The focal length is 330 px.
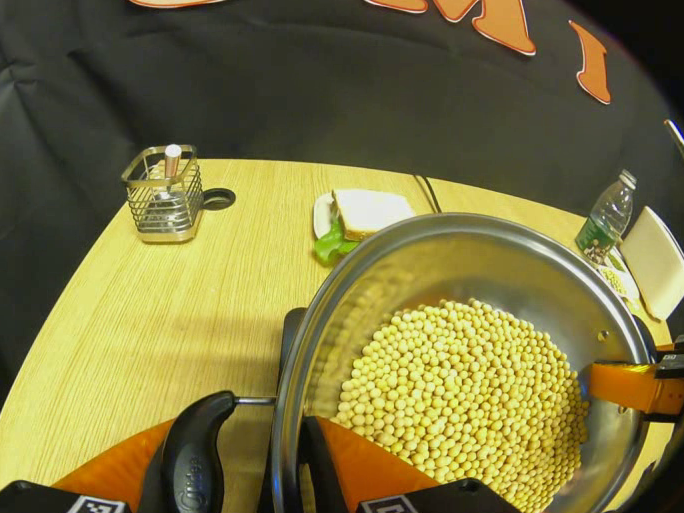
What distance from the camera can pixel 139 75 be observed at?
1.063 ft

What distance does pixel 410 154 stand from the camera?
0.498 m

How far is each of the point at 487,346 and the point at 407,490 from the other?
0.469ft

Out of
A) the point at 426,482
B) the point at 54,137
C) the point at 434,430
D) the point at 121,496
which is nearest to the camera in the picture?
the point at 121,496

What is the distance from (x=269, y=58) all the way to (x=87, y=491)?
50.4cm

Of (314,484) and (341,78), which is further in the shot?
(341,78)

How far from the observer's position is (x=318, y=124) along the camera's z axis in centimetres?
44.6

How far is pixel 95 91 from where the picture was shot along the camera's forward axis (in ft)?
1.042

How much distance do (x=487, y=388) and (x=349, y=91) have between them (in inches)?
17.13

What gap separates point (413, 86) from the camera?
40.7cm

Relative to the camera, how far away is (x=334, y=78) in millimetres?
390

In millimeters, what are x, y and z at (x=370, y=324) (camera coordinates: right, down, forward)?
(18, 45, 186)

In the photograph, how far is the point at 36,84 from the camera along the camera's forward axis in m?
0.258

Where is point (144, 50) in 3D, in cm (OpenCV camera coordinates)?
(-23.8, -35.3, 29.5)

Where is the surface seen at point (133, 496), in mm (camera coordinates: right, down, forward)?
(-57, 87, 55)

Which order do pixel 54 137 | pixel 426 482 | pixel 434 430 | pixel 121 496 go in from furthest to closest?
pixel 54 137, pixel 434 430, pixel 426 482, pixel 121 496

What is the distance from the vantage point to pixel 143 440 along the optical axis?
0.086 meters

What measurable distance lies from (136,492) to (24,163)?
0.648 meters

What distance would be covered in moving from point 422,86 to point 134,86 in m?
0.430

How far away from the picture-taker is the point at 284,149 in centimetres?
47.1

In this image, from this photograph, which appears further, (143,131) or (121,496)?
(143,131)

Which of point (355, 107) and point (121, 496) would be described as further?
point (355, 107)

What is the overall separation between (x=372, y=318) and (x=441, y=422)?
0.085 metres
